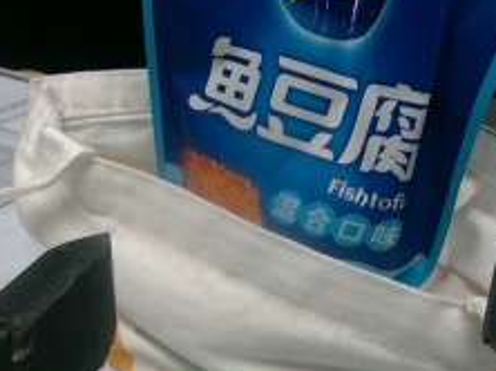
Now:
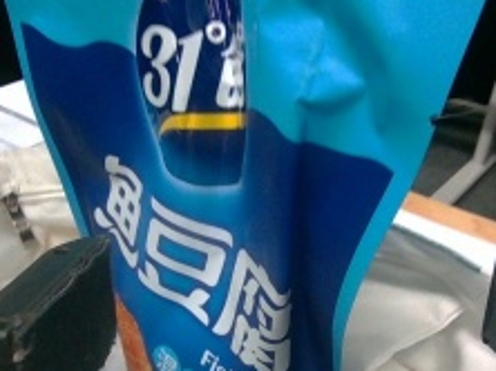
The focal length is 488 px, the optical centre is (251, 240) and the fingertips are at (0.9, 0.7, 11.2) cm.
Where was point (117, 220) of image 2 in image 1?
[221, 98]
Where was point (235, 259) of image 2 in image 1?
[361, 96]
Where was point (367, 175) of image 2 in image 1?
out of view
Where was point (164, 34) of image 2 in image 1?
out of view
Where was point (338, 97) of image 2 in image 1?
out of view
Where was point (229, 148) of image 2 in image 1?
[360, 8]
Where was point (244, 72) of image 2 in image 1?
out of view
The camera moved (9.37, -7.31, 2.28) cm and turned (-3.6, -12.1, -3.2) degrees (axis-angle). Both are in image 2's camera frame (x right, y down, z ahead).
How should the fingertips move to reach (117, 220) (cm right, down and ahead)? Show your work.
Match in image 1: (221, 98)
Lens distortion: small
With the camera's turn undone = (221, 98) rotated by (3.6, 12.1, 3.2) degrees = (334, 64)
Disparity in x = 334 − 117 = 217 px
Pixels from centre = 334 − 251 = 83 px
Depth = (focal length × move right − pixels from centre × move ahead) / disparity = (488 × 9.37 − 83 × 2.28) / 217 = (4572.56 − 189.24) / 217 = 4383.32 / 217 = 20.2 cm
Right of the camera = (x − centre x) × depth / focal length = (117 − 251) × 20.2 / 488 = -5.5 cm
Down from the camera = (y − centre y) × depth / focal length = (220 − 240) × 20.2 / 488 = -0.8 cm
From the fingertips = (right, down, depth) − fingertips = (-5.5, -0.8, 20.2) − (0.9, 0.7, 11.2) = (-6.4, -1.5, 9.0) cm
Between the fingers? no
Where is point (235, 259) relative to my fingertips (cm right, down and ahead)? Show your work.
Match in image 1: (361, 96)
Lens distortion: small
With the camera's turn undone = (361, 96) rotated by (3.6, 12.1, 3.2) degrees = (490, 59)
Disparity in x = 490 − 235 = 255 px
Pixels from centre = 490 − 251 = 239 px
Depth = (focal length × move right − pixels from centre × move ahead) / disparity = (488 × 9.37 − 239 × 2.28) / 255 = (4572.56 − 544.92) / 255 = 4027.64 / 255 = 15.8 cm
Right of the camera = (x − centre x) × depth / focal length = (235 − 251) × 15.8 / 488 = -0.5 cm
Down from the camera = (y − centre y) × depth / focal length = (259 − 240) × 15.8 / 488 = 0.6 cm
From the fingertips = (right, down, depth) − fingertips = (-0.5, 0.6, 15.8) − (0.9, 0.7, 11.2) = (-1.4, -0.1, 4.6) cm
Between the fingers? no
